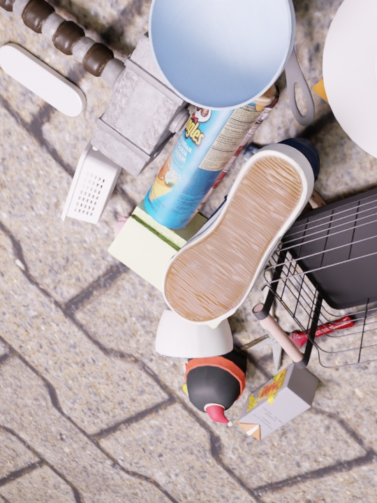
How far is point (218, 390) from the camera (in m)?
0.945
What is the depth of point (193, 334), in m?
0.920
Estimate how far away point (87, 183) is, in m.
0.859
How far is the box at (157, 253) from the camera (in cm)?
86.9
